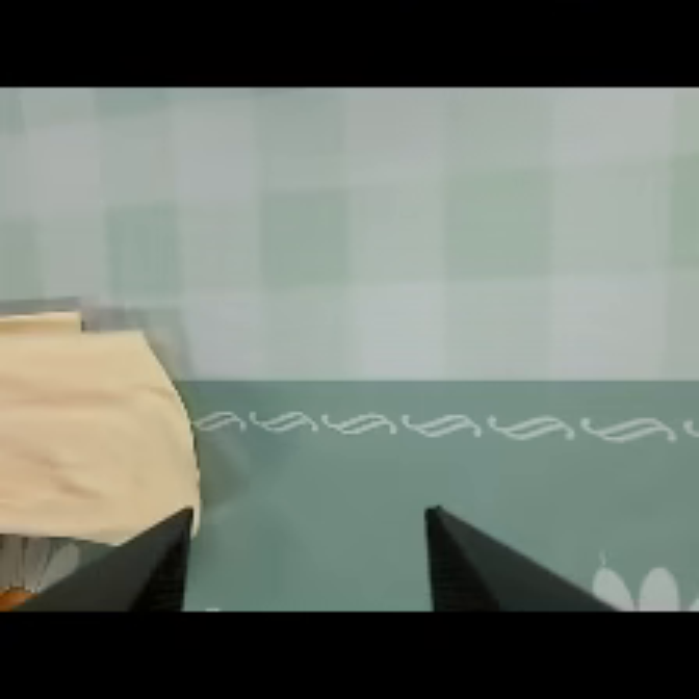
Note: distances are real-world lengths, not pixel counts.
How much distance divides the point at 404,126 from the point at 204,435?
0.165 meters

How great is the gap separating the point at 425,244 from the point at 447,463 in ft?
0.301

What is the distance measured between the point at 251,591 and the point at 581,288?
0.664 feet

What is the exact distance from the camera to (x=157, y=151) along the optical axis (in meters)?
0.327

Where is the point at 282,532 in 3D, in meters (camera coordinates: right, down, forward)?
(-0.010, 0.067, 0.335)

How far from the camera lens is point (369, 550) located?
320 millimetres

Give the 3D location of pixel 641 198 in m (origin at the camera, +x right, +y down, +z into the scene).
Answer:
(0.123, -0.070, 0.262)

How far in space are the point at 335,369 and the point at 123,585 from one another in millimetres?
186

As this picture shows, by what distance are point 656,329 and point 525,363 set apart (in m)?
0.048

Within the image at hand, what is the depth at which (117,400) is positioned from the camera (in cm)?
35.2

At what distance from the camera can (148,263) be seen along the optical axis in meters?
0.338

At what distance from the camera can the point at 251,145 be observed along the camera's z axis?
31.0 cm

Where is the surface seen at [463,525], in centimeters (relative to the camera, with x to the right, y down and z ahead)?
(4.0, 3.5, 18.0)

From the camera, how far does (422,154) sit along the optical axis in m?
0.286

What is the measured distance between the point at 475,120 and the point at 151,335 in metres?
0.174

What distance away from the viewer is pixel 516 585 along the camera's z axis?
0.470 feet

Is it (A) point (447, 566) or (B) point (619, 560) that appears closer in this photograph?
(A) point (447, 566)

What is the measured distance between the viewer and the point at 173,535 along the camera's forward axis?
0.173m

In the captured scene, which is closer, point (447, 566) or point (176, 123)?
point (447, 566)

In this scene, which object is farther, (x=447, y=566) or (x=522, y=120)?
(x=522, y=120)

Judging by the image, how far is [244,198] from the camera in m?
0.315
